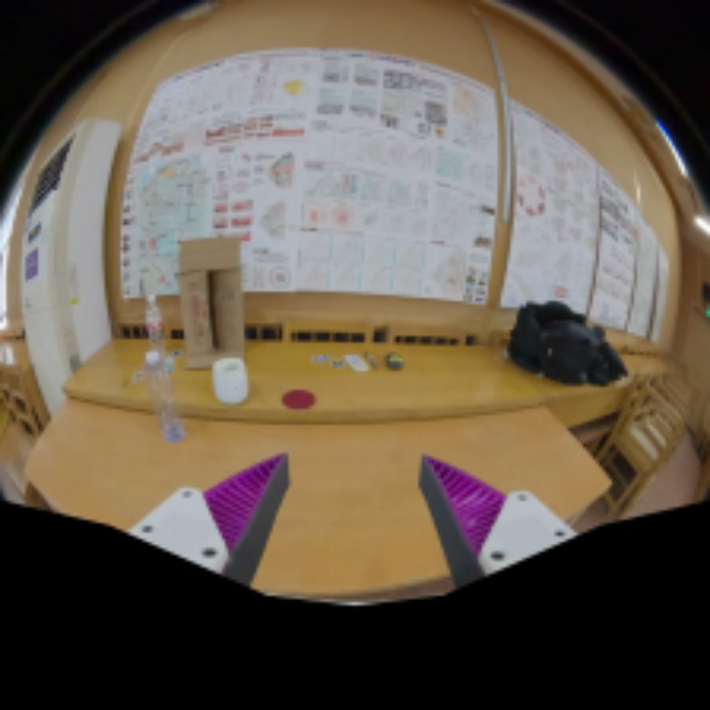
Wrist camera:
**From the camera, how far is the small red disc (centimetres)? Format: JSON**
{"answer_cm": 71.5}

**If I'm looking through this camera, how far away is the black bag (centimetres)? Format: JSON**
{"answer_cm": 84.5}

**Roughly how far is pixel <191, 264> from pixel <353, 182> in the actual scene (centimetres)? Format: JSON**
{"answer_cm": 64.0}

**How far from the camera would you say the brown cardboard box is (centimetres)? Format: JSON**
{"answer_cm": 84.7}

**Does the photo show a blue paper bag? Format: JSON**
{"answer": false}

**Is pixel <540, 366> more remote from the camera than pixel <505, 407>? Format: JSON**
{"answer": true}

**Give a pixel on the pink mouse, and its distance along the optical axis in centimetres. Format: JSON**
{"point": null, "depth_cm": null}

**Give a pixel on a wooden table, and its distance along the optical axis in centimetres. Format: JSON**
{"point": [350, 477], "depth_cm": 55.3}

